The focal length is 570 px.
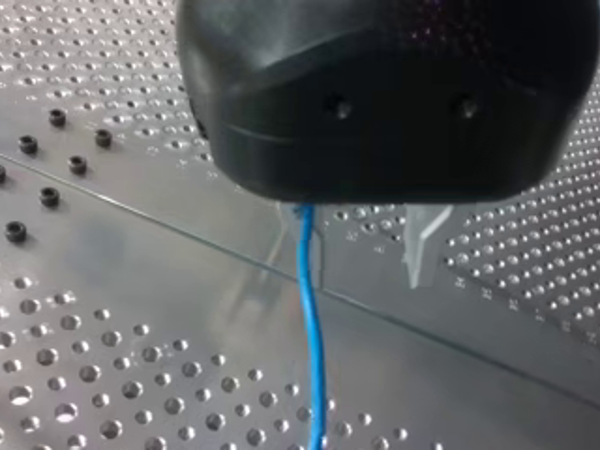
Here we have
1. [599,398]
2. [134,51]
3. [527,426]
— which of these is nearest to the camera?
[527,426]

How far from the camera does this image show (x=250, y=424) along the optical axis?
0.265 m

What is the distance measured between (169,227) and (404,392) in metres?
0.161

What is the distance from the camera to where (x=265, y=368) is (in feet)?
0.946

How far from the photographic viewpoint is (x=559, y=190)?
50.5 centimetres

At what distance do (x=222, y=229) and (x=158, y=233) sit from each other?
0.038m

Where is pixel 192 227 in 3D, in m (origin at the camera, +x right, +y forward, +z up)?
(-0.063, 0.337, -0.002)

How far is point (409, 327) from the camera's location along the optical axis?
33.9 cm

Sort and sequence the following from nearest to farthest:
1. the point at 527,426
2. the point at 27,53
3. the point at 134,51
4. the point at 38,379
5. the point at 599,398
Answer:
the point at 38,379, the point at 527,426, the point at 599,398, the point at 27,53, the point at 134,51

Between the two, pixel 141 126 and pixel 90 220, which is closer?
pixel 90 220

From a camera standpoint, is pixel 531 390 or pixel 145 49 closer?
pixel 531 390

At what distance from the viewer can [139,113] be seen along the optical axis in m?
0.392

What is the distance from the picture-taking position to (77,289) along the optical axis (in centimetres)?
28.6

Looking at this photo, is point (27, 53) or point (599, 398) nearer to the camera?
point (599, 398)

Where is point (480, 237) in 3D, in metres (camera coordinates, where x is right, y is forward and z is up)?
(0.135, 0.422, -0.009)

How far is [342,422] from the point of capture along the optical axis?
0.281 metres

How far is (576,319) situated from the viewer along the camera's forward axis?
39.3 centimetres

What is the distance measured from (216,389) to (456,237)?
21.9cm

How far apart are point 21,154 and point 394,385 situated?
247mm

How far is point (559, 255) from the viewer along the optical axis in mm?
438

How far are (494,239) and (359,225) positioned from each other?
0.114m

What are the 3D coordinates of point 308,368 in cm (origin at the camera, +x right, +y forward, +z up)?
(0.4, 29.6, -7.5)
